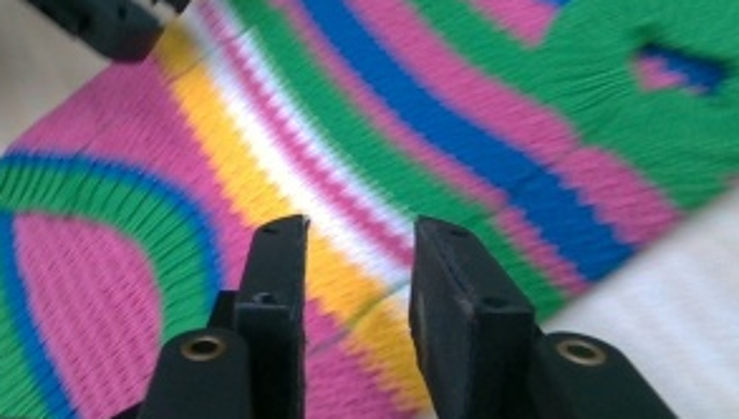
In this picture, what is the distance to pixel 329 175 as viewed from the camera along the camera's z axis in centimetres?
16.4

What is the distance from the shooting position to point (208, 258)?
6.36 inches

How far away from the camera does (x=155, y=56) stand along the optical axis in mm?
195

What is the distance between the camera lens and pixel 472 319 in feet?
0.239

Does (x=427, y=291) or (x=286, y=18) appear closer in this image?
(x=427, y=291)

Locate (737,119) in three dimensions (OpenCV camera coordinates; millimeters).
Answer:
(89, -22, 146)

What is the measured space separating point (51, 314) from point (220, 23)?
0.117 meters

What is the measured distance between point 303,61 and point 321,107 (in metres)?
0.020

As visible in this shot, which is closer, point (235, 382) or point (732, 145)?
point (235, 382)

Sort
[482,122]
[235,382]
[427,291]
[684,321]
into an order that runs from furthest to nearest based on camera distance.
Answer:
[482,122] → [684,321] → [427,291] → [235,382]

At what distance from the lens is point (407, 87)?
0.171 m

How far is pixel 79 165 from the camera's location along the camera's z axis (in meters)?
0.184

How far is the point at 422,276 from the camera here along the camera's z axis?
9.7cm

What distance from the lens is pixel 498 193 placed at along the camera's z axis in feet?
0.495

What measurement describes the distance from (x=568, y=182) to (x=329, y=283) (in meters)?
0.068

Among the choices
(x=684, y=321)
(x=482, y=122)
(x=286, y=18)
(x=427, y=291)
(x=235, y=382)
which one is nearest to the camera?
(x=235, y=382)

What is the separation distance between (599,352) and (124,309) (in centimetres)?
13.7

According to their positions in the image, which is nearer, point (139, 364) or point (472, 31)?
point (139, 364)

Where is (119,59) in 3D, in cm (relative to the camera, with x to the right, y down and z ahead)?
(-7.5, -4.5, 15.7)

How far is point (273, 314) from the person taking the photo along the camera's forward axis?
0.223 ft

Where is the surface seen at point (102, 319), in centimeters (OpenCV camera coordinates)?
(-8.3, 3.4, 16.0)

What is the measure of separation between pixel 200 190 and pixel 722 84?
0.484 ft

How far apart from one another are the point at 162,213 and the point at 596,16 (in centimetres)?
14.4
